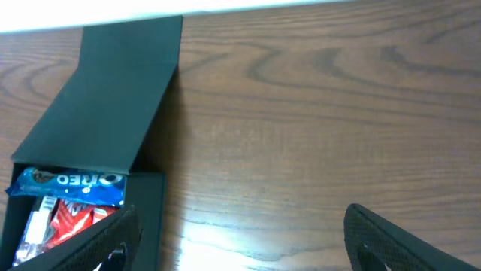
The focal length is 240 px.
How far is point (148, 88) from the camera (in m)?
0.35
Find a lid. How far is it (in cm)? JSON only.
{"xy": [86, 135], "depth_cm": 33.0}
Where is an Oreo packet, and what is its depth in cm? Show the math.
Position in the image: (79, 185)
Opposite edges: (64, 199), (68, 169)
Size in pixels = sqrt((68 - 64)**2 + (199 - 169)**2) = 30 px
True size ~ 3.9 cm
Distance from the camera = focal length * true size / size in pixels = 240 * 3.9 / 30 = 31.2 cm
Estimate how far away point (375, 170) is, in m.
0.28
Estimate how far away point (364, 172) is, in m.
0.28
